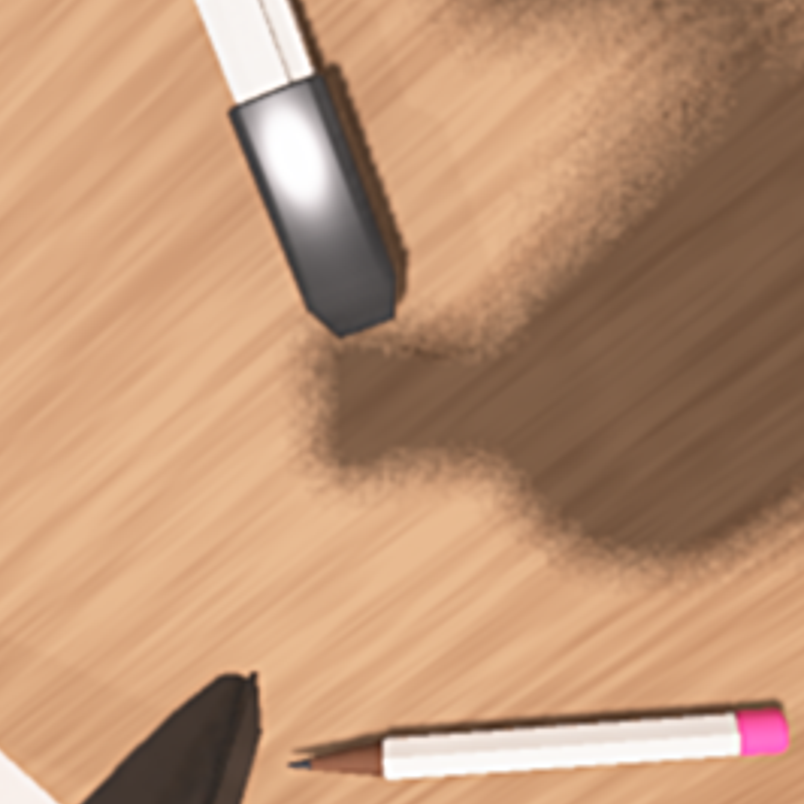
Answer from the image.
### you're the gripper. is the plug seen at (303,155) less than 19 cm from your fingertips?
yes

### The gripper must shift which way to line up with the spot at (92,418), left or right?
left

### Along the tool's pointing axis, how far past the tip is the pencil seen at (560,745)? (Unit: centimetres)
approx. 6.3 cm

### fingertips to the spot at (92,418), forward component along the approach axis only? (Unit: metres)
approx. 0.071 m

